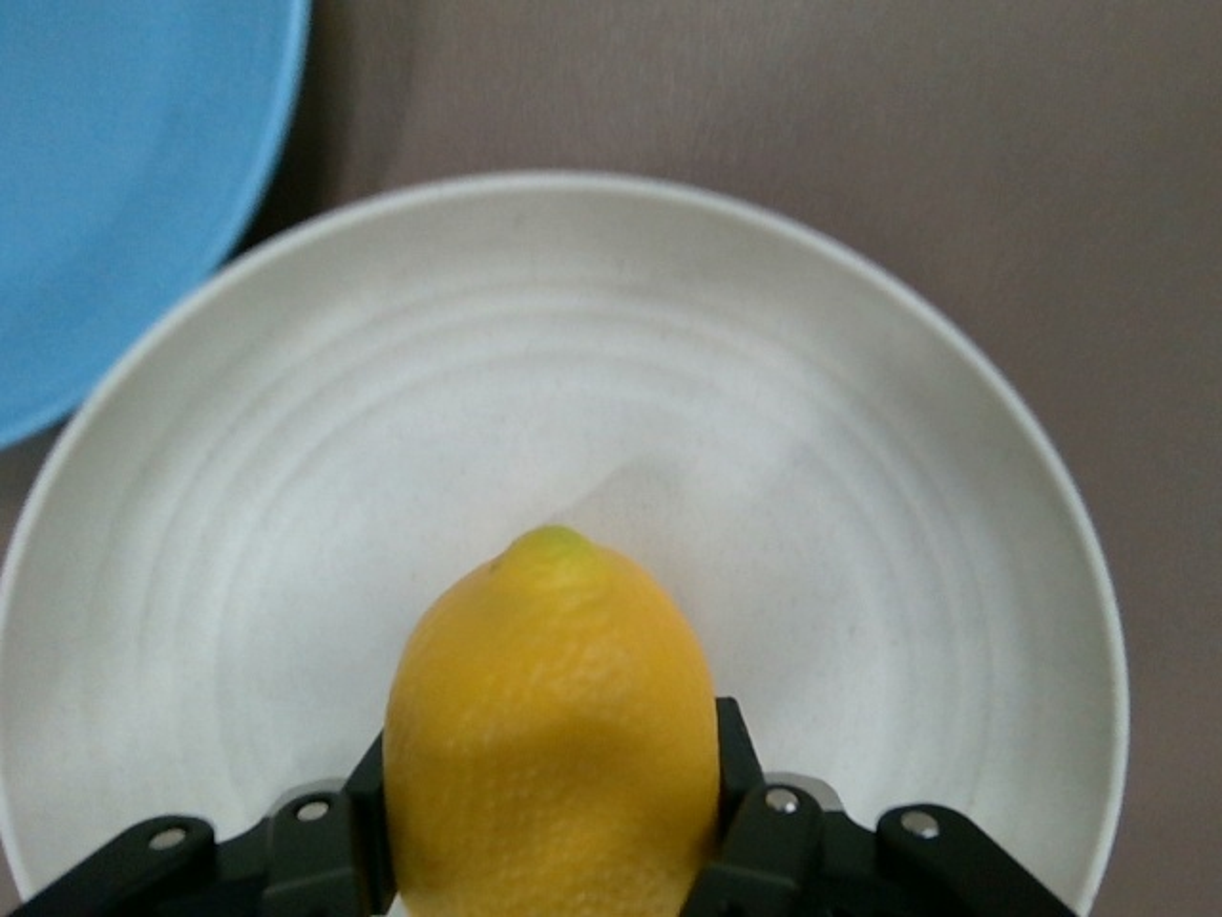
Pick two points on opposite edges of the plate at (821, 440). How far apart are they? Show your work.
Actual size ~ 21.3 cm
Edges: (18, 530), (1099, 545)
Apparent size = sqrt((1099 - 18)**2 + (545 - 530)**2) = 1081 px
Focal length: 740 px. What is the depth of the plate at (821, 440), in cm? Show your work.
Depth = focal length * actual size / apparent size = 740 * 21.3 / 1081 = 14.6 cm
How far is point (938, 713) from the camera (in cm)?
16.8
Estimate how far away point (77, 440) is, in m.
0.13
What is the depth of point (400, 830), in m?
0.12
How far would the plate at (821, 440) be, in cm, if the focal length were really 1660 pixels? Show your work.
Depth = focal length * actual size / apparent size = 1660 * 21.3 / 1081 = 32.7 cm
